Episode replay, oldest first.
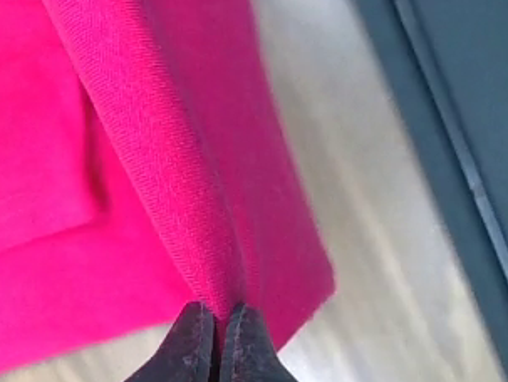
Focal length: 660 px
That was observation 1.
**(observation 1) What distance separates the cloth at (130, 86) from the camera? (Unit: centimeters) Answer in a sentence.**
That's 15.5 cm.

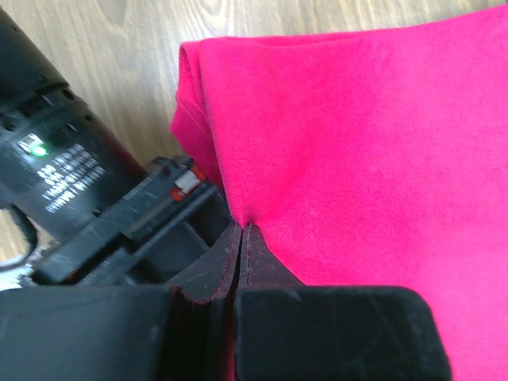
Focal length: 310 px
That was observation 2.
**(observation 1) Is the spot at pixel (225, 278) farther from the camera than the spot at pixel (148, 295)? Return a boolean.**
False

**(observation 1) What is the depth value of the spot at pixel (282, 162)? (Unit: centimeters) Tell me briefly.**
28.6 cm, roughly.

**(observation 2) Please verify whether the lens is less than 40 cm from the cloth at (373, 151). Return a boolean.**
True

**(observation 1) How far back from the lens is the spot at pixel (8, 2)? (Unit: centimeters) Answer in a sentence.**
The depth is 30.0 cm.

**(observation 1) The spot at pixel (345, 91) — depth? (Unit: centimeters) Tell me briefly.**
Somewhere near 29.4 cm.

